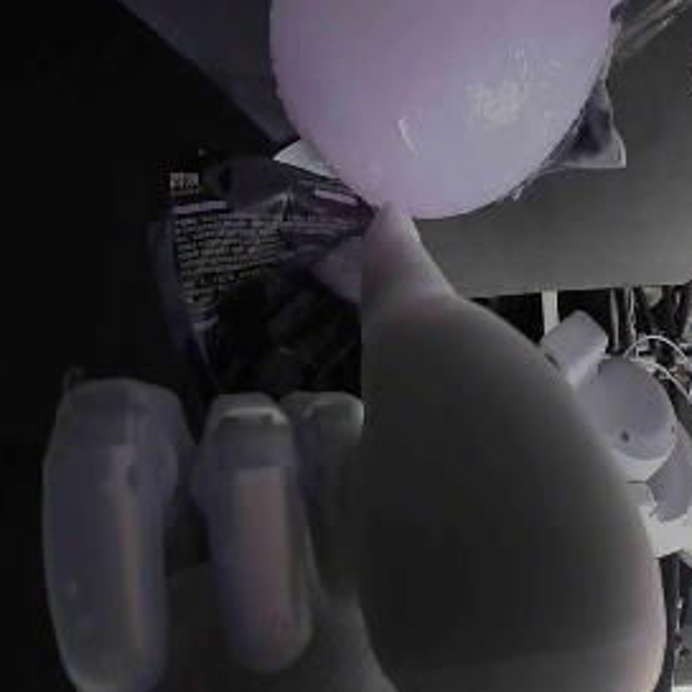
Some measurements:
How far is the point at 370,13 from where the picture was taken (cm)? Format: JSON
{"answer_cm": 10.6}
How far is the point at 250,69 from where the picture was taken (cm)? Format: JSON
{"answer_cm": 27.6}
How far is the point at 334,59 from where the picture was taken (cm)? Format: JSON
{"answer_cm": 12.4}
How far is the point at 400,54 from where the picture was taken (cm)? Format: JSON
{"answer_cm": 11.1}
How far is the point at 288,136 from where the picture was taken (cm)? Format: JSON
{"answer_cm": 35.5}
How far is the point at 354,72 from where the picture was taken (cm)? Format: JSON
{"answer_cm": 12.3}
